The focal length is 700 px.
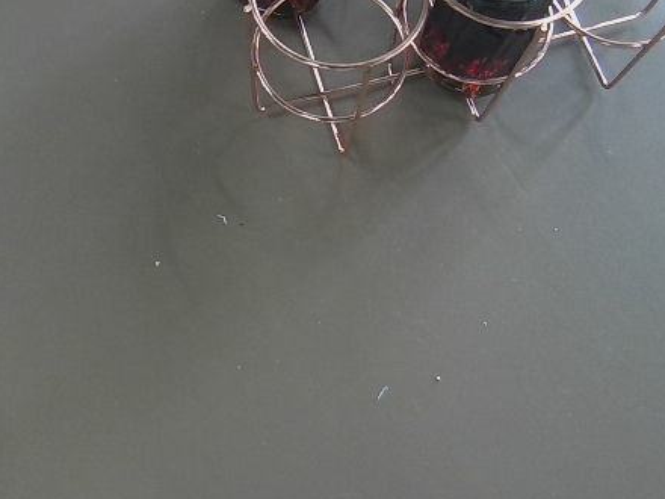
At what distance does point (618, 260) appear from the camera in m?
0.431

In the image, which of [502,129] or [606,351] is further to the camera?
[502,129]

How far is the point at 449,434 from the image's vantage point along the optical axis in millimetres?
399

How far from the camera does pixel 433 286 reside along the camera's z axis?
41.8 cm

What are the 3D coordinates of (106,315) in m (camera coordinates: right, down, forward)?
(-0.129, 0.038, 0.400)

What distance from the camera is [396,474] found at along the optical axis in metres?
0.391

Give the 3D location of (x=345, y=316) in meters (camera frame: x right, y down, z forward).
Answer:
(0.007, 0.039, 0.410)

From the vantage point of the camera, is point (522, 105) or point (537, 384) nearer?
point (537, 384)

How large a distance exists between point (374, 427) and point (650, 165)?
0.239 metres

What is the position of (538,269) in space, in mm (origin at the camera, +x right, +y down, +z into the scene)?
(123, 12, 426)

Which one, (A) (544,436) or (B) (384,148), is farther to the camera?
(B) (384,148)

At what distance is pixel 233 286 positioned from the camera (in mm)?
409

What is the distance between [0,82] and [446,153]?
11.09 inches

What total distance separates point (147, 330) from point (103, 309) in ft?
0.093

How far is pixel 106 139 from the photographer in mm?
424

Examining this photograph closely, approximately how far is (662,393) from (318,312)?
203mm

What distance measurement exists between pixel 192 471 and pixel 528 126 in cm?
28.9

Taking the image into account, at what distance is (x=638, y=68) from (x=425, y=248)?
0.630ft

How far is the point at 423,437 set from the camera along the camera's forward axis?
39.7 cm

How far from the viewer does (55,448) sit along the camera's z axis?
1.248 ft

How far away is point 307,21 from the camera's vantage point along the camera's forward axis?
1.491 feet
